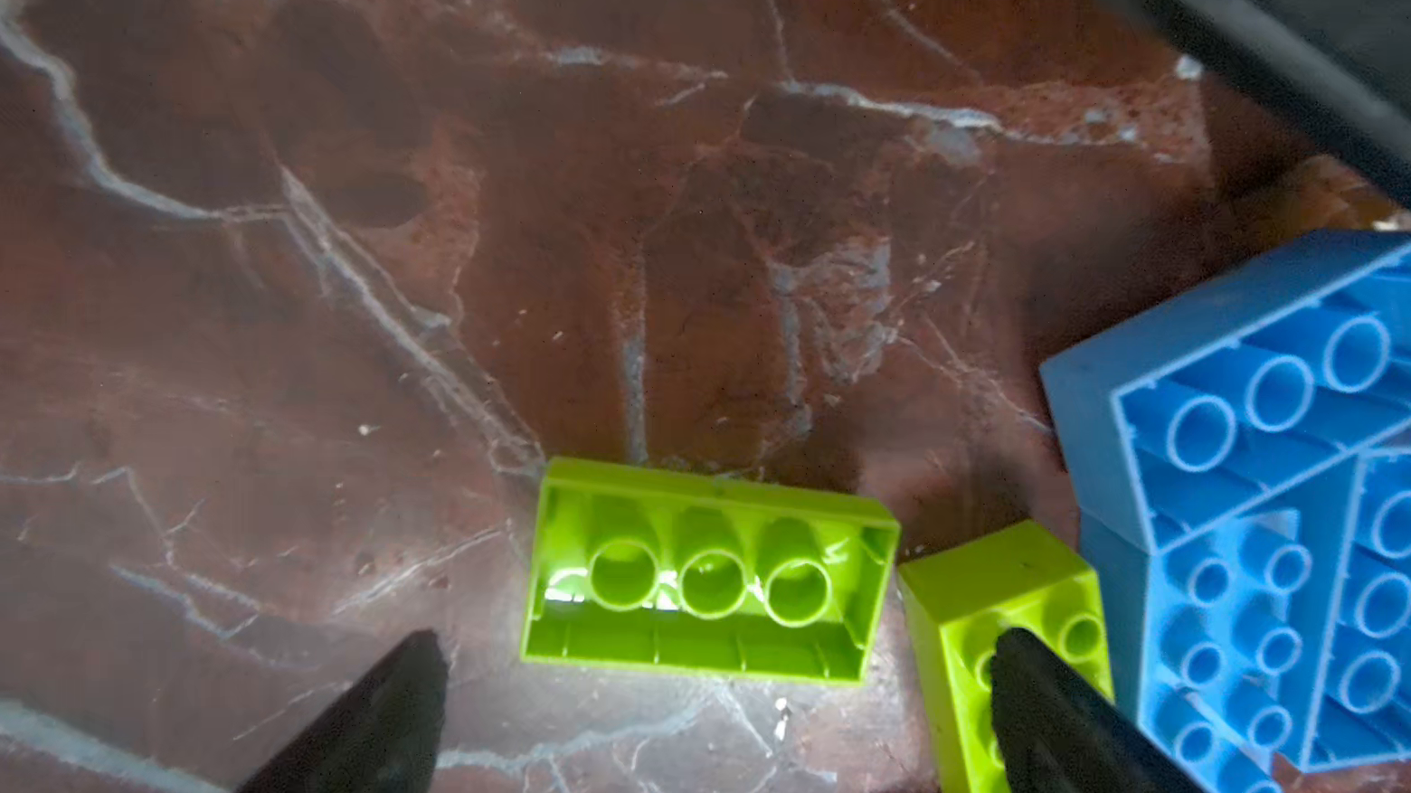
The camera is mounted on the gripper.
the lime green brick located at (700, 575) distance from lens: 0.112 m
